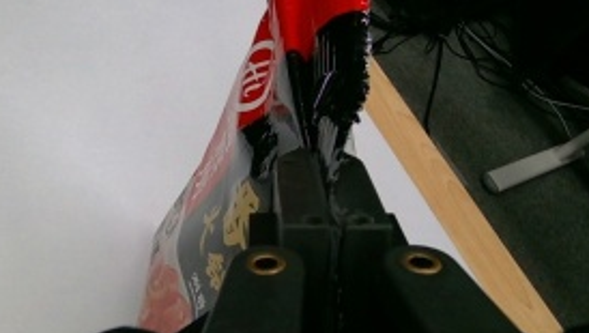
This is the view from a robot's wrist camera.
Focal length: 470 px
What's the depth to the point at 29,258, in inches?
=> 11.2
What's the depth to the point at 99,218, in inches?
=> 12.3
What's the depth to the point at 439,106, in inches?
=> 61.9
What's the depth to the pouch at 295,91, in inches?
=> 4.3
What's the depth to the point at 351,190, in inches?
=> 3.6
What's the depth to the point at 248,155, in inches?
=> 5.2
